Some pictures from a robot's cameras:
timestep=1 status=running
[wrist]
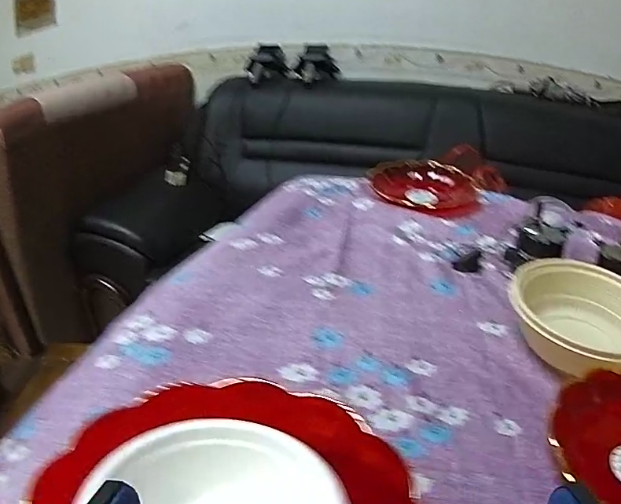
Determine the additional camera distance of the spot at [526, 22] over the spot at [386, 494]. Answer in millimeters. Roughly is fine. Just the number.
1284
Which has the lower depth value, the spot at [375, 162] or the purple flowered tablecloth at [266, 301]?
purple flowered tablecloth at [266, 301]
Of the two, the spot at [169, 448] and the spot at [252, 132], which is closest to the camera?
spot at [169, 448]
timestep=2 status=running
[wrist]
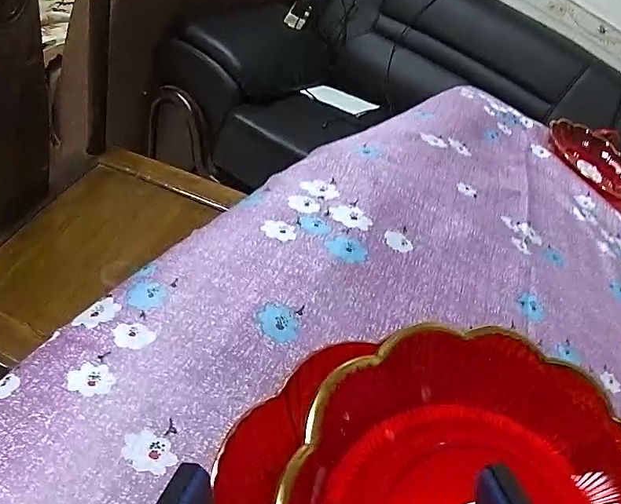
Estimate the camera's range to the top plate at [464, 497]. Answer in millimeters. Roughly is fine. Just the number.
145
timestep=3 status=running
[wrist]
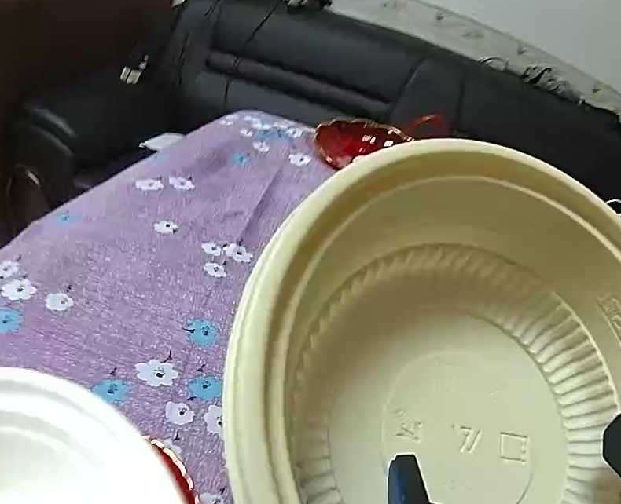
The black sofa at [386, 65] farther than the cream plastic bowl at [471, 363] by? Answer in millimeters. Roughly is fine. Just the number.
1255
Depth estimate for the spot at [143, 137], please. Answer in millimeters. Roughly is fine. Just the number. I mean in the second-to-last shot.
1372
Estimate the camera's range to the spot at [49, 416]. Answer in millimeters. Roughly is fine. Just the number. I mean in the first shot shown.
308
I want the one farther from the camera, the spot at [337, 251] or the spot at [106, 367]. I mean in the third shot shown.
spot at [106, 367]
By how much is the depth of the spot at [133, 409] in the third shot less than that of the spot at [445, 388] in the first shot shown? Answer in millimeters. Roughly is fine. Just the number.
76
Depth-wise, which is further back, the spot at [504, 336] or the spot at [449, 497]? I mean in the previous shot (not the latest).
spot at [504, 336]
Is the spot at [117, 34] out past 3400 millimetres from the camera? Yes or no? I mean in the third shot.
No
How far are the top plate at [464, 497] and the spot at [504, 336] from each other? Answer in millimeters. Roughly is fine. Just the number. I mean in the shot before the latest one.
62
